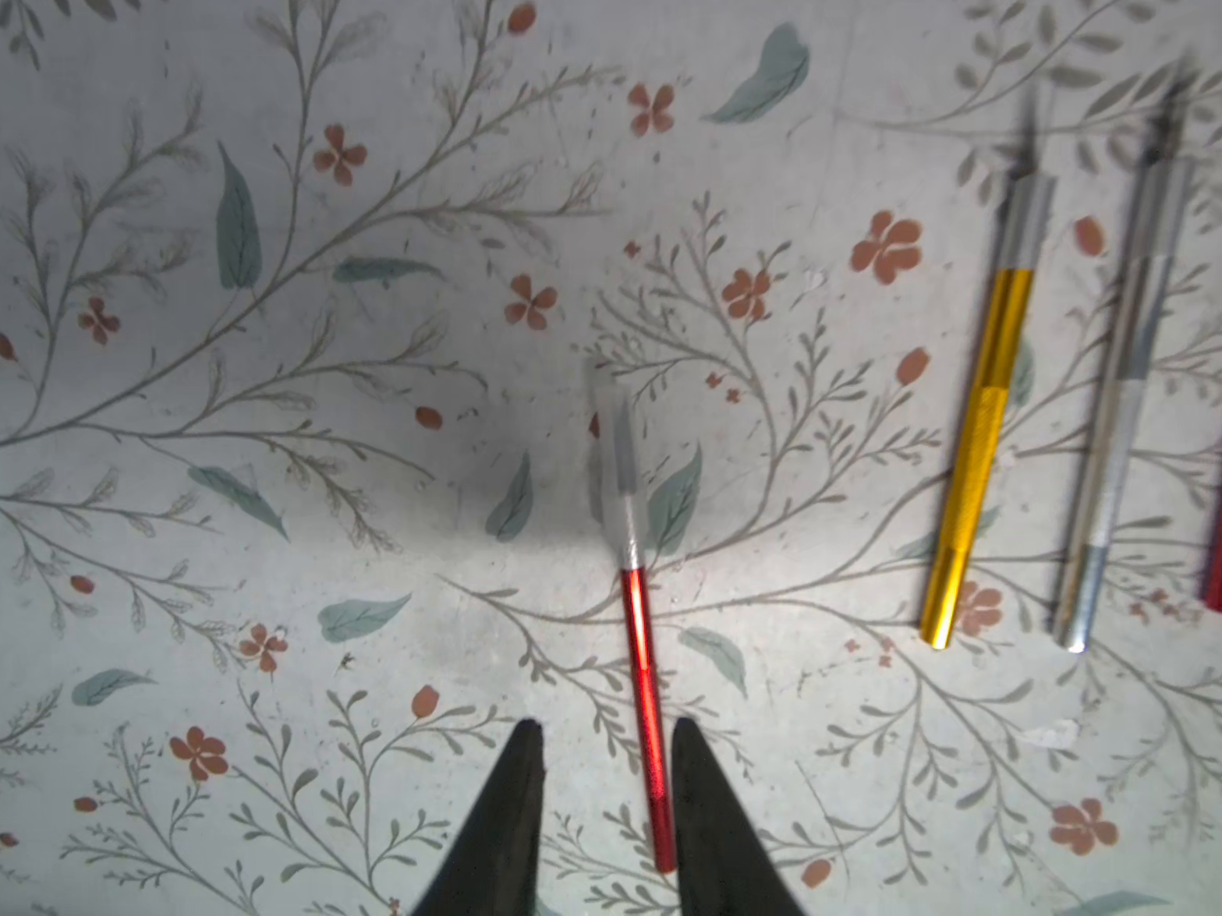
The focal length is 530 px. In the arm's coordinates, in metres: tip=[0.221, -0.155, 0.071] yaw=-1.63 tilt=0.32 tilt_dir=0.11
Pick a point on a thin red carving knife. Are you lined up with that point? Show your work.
Thin red carving knife: pixel (640, 684)
Where the gripper would land: (611, 599)
Gap right in the picture: about 0.008 m
Gap up in the picture: about -0.022 m
Picture right, in the arm's axes = (cos(yaw), sin(yaw)) = (cos(-1.63), sin(-1.63)) = (-0.059, -0.998)
Picture up, in the arm's axes = (-sin(yaw), cos(yaw)) = (0.998, -0.059)
Move = gap right * picture right + gap up * picture up = 0.008 * (-0.059, -0.998) + (-0.022) * (0.998, -0.059) = (-0.022, -0.007) m
Goal = tip + move = (0.221, -0.155) + (-0.022, -0.007) = (0.199, -0.162) m
Distance to move = sqrt((-0.022)^2 + (-0.007)^2) = 0.023 m
Lined up (within 0.02 m)? 0.023 >= 0.02, so no
